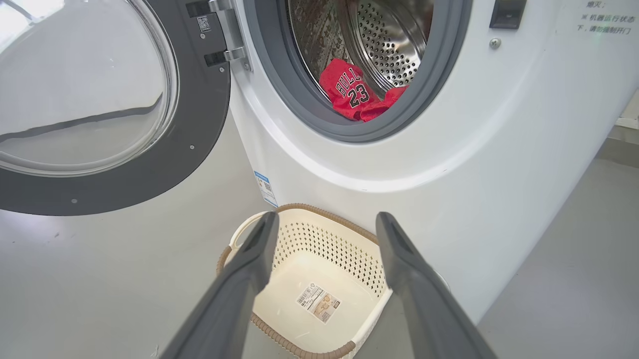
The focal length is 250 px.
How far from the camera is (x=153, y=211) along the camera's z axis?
0.824 m

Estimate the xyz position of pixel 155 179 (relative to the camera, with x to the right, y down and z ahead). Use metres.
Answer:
(-0.302, -0.040, 0.448)

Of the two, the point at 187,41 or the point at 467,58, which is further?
the point at 187,41

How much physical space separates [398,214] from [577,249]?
478 mm

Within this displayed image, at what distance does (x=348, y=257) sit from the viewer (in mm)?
505

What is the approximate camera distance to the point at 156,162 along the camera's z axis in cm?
43.3

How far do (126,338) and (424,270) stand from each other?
642mm

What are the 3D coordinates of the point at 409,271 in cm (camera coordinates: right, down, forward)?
(2.7, 2.1, 7.4)

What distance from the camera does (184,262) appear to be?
62.4cm

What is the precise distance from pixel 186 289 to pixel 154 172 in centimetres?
28.2

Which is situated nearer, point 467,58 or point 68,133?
point 467,58

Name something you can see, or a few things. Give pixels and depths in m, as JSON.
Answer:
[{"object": "clothes", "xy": [352, 89], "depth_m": 0.408}, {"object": "basket", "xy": [309, 215], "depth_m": 0.516}, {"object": "steel drum", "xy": [389, 45], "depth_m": 0.593}]

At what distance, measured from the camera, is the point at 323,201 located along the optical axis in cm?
49.1

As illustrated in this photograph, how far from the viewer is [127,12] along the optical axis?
31.9 centimetres

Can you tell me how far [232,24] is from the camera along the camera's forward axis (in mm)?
395

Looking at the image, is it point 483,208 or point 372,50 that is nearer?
point 483,208

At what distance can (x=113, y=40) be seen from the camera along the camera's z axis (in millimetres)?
329

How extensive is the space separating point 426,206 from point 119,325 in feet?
2.133
